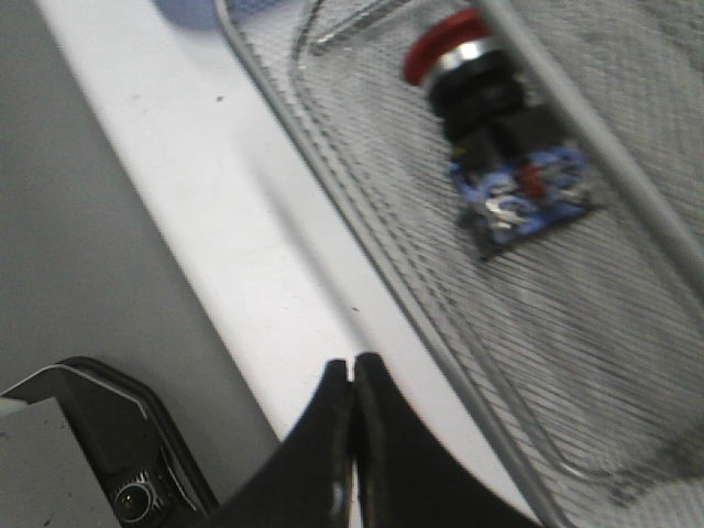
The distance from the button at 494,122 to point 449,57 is 0.025 meters.
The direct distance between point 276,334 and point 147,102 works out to 0.151 meters.
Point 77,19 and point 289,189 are 0.164 meters apart.
